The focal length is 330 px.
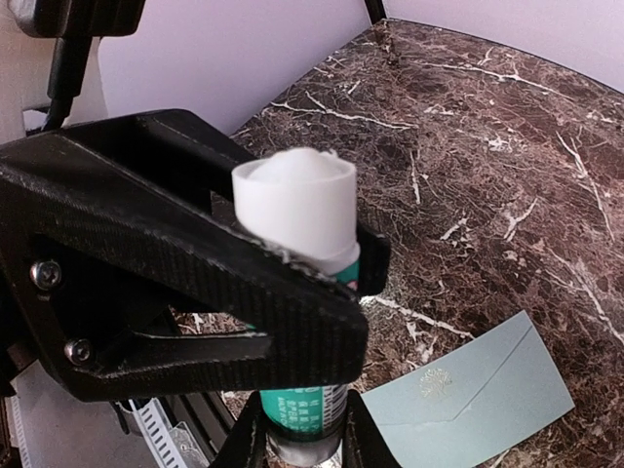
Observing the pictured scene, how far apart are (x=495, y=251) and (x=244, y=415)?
32.3 centimetres

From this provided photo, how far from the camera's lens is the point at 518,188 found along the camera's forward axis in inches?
13.08

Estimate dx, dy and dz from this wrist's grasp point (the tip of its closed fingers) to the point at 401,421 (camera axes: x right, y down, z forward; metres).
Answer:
(0.089, 0.119, 0.170)

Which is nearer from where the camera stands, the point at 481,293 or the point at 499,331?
the point at 499,331

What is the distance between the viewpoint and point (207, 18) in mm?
468

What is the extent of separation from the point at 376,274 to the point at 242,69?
1.932ft

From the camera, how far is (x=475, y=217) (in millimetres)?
338

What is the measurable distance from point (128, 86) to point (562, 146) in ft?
2.094

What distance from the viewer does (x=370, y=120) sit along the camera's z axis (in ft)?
1.554

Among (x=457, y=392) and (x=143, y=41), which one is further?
(x=143, y=41)

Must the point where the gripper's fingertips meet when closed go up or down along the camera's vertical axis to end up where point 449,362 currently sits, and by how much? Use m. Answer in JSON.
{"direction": "down", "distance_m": 0.066}

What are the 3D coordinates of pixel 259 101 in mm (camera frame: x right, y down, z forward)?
(-85, -260, 618)

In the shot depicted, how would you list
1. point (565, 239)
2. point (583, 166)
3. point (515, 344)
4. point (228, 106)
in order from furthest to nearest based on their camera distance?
point (228, 106)
point (583, 166)
point (565, 239)
point (515, 344)

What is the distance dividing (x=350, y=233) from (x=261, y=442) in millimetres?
53

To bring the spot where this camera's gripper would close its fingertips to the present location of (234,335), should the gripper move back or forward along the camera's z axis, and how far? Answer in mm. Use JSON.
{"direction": "back", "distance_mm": 30}

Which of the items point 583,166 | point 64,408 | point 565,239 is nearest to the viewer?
point 565,239

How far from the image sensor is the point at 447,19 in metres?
0.542

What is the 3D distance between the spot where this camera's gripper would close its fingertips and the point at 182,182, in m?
0.076

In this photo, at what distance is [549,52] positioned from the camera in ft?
1.364

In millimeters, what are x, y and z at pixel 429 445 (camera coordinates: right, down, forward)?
(112, 187, 243)

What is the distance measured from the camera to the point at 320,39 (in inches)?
24.64

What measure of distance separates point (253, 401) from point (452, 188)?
0.358 m

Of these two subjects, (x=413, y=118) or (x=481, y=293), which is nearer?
(x=481, y=293)

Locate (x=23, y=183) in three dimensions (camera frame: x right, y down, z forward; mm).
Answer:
(-49, -9, 44)

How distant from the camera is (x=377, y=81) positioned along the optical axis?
1.698ft

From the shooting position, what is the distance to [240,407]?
1.068 feet

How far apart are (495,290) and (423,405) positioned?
0.433 feet
